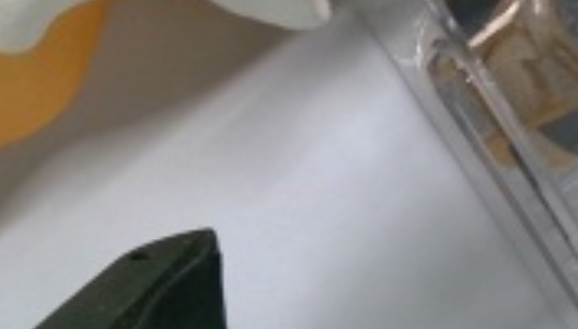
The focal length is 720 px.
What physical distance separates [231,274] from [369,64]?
6.7cm

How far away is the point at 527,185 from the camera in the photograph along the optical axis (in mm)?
191

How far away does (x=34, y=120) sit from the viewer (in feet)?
0.550

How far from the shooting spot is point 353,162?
0.639 ft

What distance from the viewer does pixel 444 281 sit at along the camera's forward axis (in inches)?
7.56

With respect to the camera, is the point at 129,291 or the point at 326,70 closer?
the point at 129,291

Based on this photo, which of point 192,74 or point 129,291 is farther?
point 192,74

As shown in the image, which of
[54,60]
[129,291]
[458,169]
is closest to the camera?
[129,291]

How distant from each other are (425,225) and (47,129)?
0.329 feet

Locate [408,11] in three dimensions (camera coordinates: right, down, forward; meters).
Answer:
(0.033, -0.041, 0.194)

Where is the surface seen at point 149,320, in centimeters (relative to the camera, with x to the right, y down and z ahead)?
(-1.5, 1.7, 8.0)

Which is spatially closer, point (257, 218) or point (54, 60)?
point (54, 60)

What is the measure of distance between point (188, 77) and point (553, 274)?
112mm

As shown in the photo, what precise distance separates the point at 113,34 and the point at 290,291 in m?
0.080

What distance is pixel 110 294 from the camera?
83 millimetres

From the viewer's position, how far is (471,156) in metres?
0.192

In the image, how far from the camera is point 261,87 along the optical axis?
7.75 inches

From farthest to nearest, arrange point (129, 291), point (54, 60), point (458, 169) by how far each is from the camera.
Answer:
point (458, 169), point (54, 60), point (129, 291)

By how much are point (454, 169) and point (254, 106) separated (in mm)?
56

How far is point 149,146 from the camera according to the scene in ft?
0.651

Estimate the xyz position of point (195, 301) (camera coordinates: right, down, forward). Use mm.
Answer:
(-11, 17, 92)

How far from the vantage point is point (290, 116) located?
19.6 centimetres

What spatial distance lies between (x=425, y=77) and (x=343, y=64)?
0.073 feet
